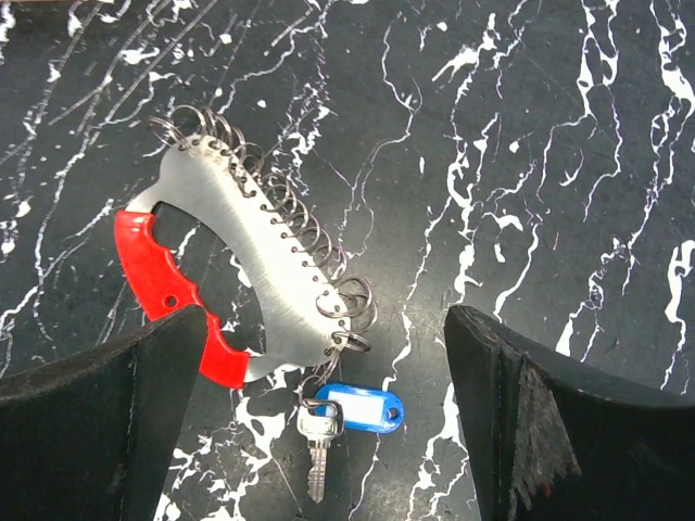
[request] How far do you reckon point (603, 127) is from the table at (565, 163)?
[reply] Approximately 1.4 in.
[request] I want to know how far point (513, 155) is from point (262, 494).
[reply] Approximately 9.4 in.
[request] What depth does the camera see the table at (565, 163) at?
[reply] Approximately 10.2 in.
